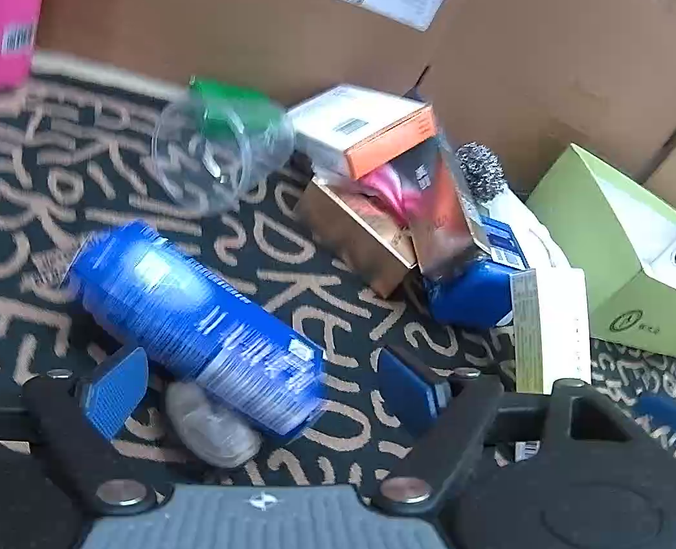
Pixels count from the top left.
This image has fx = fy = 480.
The range from the camera to the surface at 109,138 is 10.8 inches.
The range from the camera to the surface at 285,468 is 8.0 inches.
The range from the camera to the surface at 17,238 is 7.9 inches.
The range from the camera to the surface at 274,347 is 6.9 inches.
The range from the camera to the surface at 451,28 is 12.9 inches.
The range from the camera to the surface at 48,293 is 7.6 inches.
The range from the camera to the surface at 98,346 is 7.6 inches.
